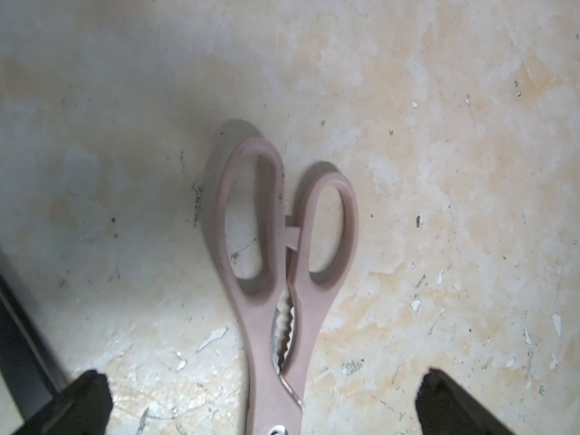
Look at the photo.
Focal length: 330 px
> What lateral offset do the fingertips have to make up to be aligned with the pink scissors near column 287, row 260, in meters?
right: 0.007
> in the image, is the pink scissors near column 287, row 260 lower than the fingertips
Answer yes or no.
no
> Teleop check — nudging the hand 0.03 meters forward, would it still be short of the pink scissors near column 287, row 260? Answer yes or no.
yes
